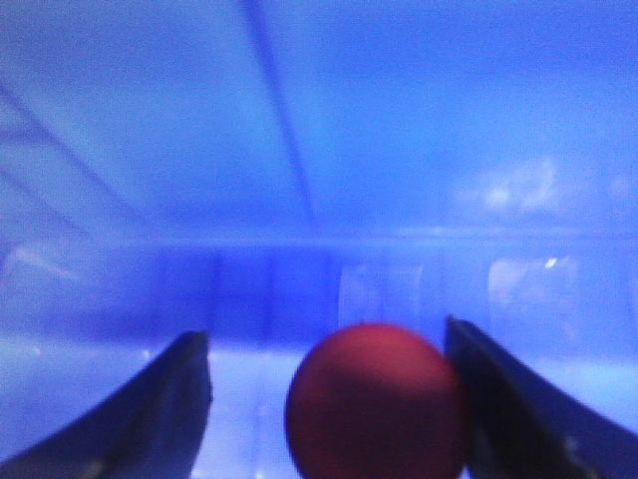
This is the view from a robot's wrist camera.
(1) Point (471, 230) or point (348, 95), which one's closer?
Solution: Point (348, 95)
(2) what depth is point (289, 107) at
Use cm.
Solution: Around 12.0 cm
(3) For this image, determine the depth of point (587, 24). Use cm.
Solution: Around 9.4 cm
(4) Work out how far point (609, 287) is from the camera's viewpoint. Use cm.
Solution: Around 18.6 cm
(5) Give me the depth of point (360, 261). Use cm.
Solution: Around 19.7 cm
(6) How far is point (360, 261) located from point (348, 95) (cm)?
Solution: Around 9.4 cm
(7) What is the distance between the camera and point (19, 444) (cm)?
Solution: Around 18.2 cm
